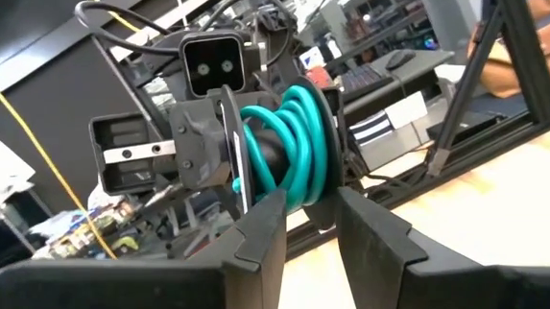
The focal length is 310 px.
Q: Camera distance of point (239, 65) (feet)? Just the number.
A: 0.8
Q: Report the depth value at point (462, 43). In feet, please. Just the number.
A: 4.6
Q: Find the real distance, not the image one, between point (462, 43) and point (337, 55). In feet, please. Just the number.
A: 7.1
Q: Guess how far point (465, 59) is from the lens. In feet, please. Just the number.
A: 4.6
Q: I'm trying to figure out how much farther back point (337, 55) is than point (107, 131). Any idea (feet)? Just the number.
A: 10.7
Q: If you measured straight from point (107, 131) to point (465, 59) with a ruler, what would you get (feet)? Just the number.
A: 5.2
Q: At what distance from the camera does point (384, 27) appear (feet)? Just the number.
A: 11.3
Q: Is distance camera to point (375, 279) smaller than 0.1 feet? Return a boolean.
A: false
